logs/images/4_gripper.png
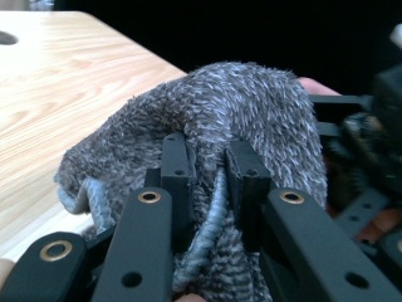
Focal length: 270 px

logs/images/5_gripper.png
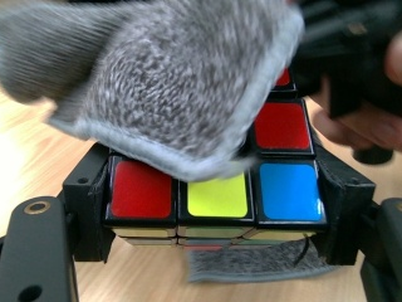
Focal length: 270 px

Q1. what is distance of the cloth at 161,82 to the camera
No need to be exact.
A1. 10 centimetres.

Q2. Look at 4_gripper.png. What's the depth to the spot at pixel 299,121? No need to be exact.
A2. 11 centimetres.

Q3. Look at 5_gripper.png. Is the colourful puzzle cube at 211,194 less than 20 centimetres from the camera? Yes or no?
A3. Yes.

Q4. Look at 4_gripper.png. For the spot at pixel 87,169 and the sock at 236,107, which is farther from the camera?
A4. The spot at pixel 87,169.

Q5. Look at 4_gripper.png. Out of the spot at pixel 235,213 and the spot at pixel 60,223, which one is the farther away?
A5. The spot at pixel 60,223.

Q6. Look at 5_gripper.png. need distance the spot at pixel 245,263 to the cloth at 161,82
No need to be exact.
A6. 15 centimetres.

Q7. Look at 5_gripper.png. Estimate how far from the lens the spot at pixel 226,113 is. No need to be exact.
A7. 9 centimetres.

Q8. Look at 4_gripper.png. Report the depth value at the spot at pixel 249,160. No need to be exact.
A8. 9 centimetres.

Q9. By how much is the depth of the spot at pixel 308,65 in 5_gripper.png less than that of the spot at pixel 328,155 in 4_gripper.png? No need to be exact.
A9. 5 centimetres.

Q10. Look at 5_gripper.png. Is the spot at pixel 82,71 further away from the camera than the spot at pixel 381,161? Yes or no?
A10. No.

